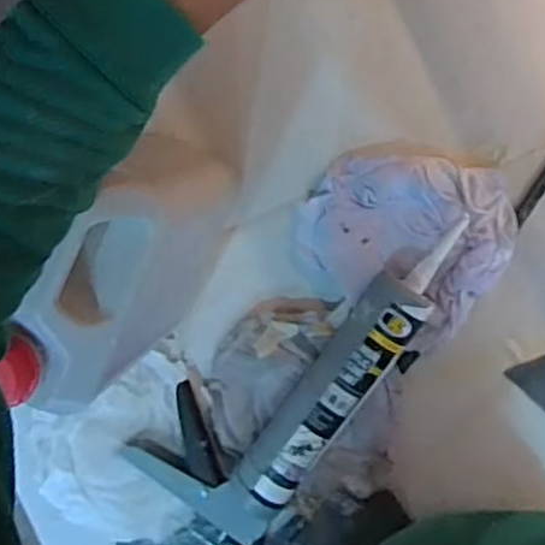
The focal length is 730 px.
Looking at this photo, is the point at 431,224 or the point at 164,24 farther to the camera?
the point at 431,224

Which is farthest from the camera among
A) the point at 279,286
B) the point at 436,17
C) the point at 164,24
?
the point at 279,286

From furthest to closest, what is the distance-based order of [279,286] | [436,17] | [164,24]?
1. [279,286]
2. [436,17]
3. [164,24]

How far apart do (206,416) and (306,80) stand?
31.3cm

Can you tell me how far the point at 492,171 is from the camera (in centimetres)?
60.9

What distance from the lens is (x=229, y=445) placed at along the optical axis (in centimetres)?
67.9

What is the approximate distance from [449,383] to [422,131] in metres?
0.217

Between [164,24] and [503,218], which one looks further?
[503,218]

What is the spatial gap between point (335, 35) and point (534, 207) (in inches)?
8.82

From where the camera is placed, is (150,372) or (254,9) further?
(150,372)

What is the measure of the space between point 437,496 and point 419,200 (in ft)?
0.834

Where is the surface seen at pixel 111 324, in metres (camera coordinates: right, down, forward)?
(-0.106, 0.031, 0.490)

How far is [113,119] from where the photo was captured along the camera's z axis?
28.0 centimetres

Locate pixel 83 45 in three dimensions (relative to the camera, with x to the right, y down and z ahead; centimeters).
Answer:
(-7.1, -8.5, 26.3)

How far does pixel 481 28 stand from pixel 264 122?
0.205 meters

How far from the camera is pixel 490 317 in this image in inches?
24.93

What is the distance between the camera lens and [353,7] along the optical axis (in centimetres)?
60.4

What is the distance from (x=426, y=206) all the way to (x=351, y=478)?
24.2 cm

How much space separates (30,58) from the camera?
0.859 feet

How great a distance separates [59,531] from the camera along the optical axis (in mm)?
734

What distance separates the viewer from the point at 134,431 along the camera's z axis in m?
0.710

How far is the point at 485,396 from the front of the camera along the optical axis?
64.9cm

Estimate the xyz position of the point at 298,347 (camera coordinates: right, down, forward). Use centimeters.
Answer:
(2.3, 6.1, 65.0)
